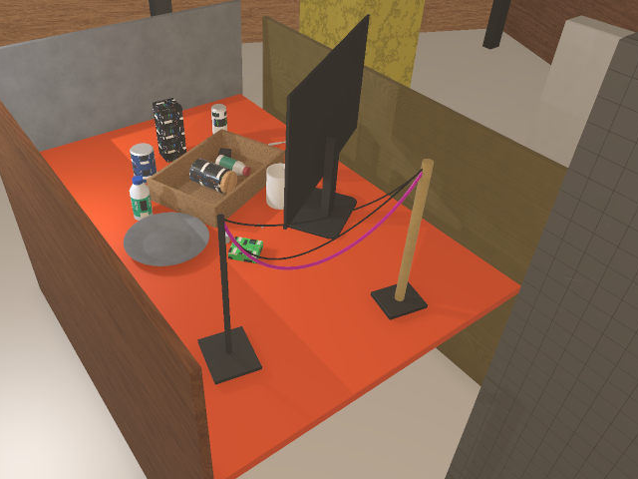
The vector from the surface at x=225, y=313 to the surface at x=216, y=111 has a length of 0.97 m.
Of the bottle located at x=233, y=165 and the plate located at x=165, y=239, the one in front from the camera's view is the plate.
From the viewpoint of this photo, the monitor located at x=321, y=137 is 1.52 m away.
